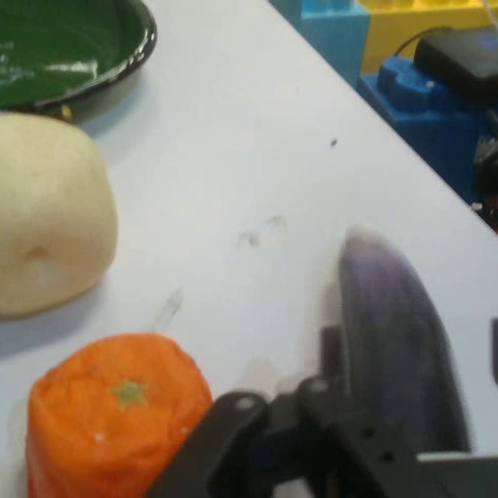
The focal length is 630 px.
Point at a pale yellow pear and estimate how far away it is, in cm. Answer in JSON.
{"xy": [34, 213], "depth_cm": 21.2}
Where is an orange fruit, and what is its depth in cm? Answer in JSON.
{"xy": [116, 414], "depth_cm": 16.6}
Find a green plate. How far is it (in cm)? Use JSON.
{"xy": [65, 40], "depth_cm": 42.0}
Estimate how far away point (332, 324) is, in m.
0.266
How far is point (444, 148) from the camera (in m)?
0.984
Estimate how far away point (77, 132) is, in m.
0.246
